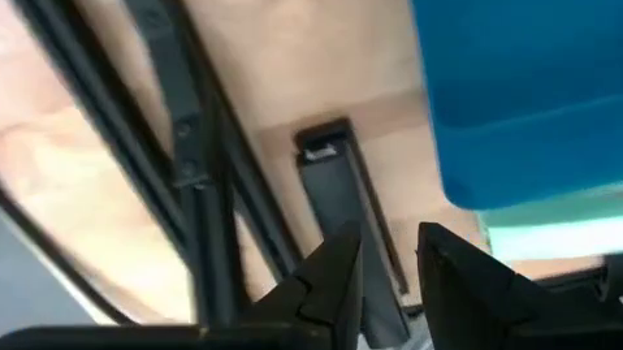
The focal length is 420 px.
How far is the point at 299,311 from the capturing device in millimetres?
64

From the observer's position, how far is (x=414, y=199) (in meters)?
0.288

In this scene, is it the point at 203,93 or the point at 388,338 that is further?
the point at 388,338

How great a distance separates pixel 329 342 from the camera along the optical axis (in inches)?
2.24

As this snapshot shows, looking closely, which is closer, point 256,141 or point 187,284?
point 256,141

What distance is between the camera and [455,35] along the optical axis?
0.731 ft

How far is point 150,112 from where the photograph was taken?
0.841ft

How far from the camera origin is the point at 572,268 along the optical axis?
30.9 centimetres

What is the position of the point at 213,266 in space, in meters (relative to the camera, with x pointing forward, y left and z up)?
(0.205, 0.045, -0.043)

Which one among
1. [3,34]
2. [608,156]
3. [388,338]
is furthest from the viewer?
[388,338]

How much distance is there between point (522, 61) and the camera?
8.94 inches

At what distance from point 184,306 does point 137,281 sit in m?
0.039

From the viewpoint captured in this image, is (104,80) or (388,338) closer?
(104,80)

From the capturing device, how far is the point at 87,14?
0.747 ft

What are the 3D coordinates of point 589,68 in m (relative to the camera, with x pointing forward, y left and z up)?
(0.226, -0.160, 0.061)

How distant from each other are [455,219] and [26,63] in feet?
0.917

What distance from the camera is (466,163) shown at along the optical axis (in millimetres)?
232

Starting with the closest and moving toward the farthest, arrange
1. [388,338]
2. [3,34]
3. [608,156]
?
[608,156]
[3,34]
[388,338]

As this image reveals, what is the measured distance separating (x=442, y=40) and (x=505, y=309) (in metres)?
0.194

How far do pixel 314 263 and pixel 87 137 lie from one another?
0.227 meters

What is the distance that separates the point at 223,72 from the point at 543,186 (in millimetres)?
187

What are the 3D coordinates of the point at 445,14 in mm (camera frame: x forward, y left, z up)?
(217, -72, 86)

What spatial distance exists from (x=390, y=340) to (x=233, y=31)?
235 millimetres
